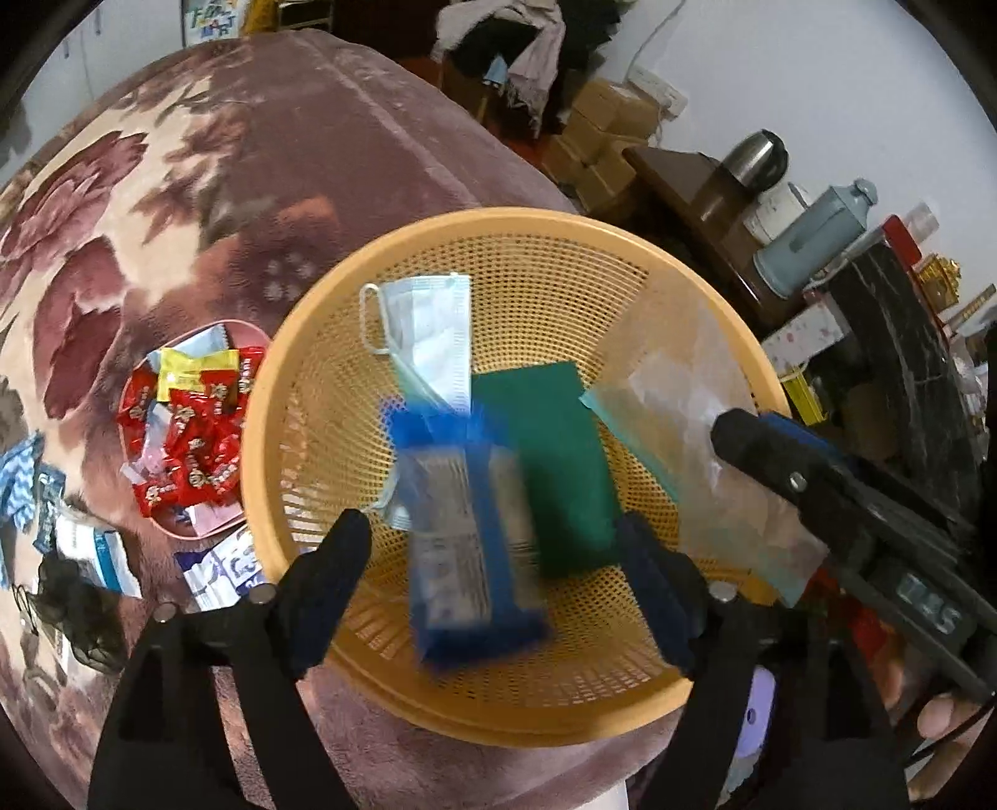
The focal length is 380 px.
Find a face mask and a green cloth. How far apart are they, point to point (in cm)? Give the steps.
Face mask: pixel (429, 336), depth ≈ 23.3 cm
Green cloth: pixel (554, 456), depth ≈ 24.9 cm
Difference in the image plane ≈ 11.1 cm
Depth difference = 24.9 - 23.3 = 1.6 cm
Total distance = sqrt(difference in the image plane^2 + depth difference^2) = sqrt(11.1^2 + 1.6^2) = 11.2 cm
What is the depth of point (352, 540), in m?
0.092
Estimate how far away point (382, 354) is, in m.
0.223
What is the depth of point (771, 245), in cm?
63.0
